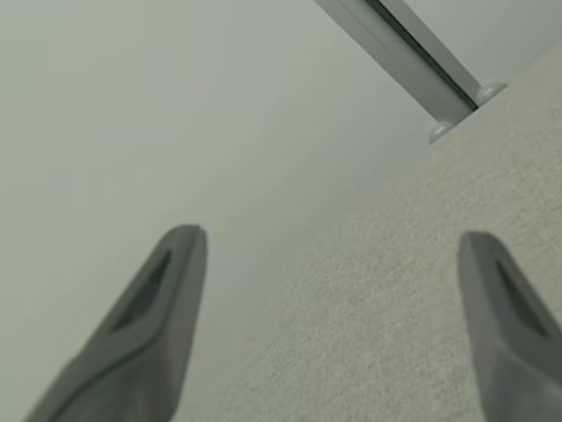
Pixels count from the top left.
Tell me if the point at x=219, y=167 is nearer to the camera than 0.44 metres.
No.
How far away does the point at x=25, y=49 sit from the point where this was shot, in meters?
0.734 metres.
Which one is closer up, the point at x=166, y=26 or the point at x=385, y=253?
The point at x=385, y=253.
